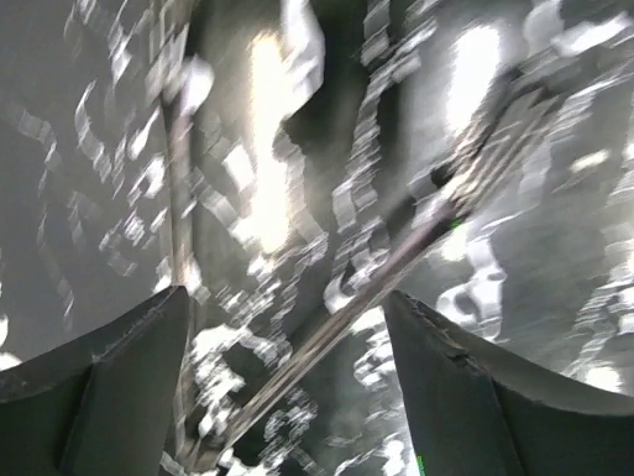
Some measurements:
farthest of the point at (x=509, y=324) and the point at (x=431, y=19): the point at (x=509, y=324)
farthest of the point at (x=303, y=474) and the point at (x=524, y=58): the point at (x=303, y=474)
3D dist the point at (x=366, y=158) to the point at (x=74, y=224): 14.9 cm
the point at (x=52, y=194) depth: 23.0 cm
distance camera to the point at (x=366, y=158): 20.7 cm
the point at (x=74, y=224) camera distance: 23.7 cm
